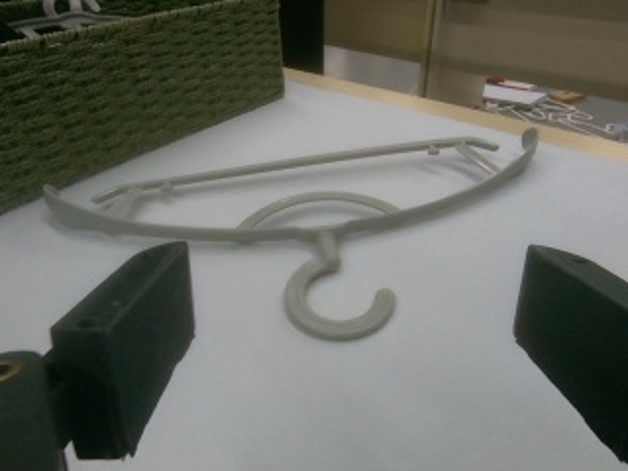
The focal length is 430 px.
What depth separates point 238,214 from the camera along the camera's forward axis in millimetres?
334

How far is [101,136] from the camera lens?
1.258ft

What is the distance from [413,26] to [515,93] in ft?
1.921

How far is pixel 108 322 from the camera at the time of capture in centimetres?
6.6

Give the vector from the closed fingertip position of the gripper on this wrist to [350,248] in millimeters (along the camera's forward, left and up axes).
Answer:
(183, -16, -2)

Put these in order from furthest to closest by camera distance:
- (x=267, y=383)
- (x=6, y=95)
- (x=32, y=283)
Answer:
(x=6, y=95) > (x=32, y=283) > (x=267, y=383)

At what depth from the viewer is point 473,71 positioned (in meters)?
1.397

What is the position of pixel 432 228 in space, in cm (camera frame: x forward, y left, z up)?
(30.8, -8.6, 0.5)

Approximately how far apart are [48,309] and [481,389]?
25.3 cm

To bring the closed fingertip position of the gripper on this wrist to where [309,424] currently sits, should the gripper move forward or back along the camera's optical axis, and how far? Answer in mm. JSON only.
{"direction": "forward", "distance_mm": 82}

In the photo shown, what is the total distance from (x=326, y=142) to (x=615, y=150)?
0.298 metres

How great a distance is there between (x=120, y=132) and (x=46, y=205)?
0.301 feet

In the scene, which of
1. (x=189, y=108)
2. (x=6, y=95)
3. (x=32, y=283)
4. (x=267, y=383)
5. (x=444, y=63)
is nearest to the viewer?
(x=267, y=383)

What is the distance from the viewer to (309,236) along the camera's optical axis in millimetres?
295

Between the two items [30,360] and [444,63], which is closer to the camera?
[30,360]

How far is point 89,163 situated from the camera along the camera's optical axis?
384mm

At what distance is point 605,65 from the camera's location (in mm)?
1222

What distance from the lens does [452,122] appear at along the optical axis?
1.491 ft

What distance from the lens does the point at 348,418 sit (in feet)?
0.642

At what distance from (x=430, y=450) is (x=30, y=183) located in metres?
0.361

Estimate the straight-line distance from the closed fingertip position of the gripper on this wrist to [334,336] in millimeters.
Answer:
130

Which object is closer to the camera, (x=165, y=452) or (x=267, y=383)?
(x=165, y=452)

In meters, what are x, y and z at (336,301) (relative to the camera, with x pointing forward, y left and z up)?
(0.255, -0.014, -0.039)

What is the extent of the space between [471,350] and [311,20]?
1154mm

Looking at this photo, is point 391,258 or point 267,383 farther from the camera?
point 391,258

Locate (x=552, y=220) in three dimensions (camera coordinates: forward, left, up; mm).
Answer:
(308, -173, 11)

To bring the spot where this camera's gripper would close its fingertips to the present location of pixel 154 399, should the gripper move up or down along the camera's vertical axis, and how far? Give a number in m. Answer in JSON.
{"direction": "down", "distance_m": 0.024}
